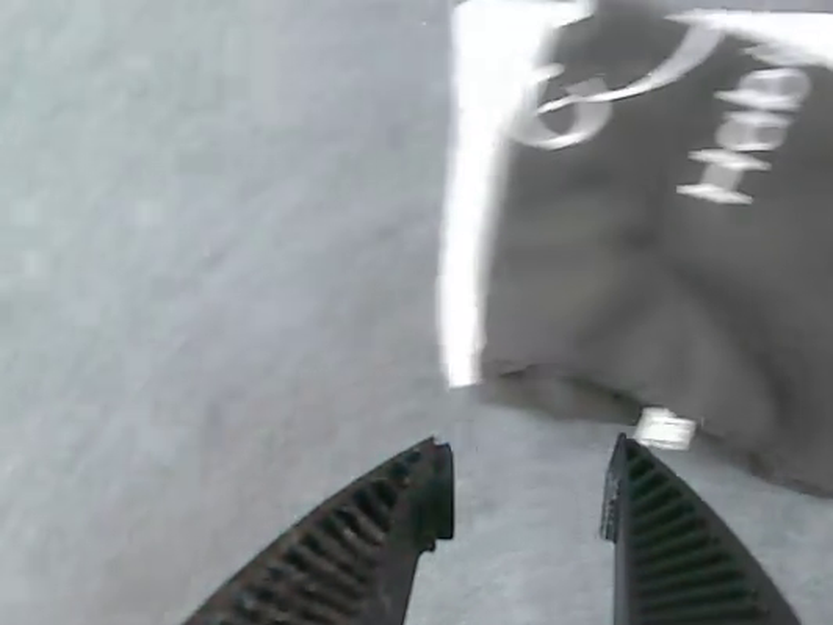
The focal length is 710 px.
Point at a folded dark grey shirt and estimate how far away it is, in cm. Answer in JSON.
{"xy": [736, 268], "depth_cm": 25.6}
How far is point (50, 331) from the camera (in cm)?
27.6
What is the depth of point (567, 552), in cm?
28.8
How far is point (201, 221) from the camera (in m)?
0.276
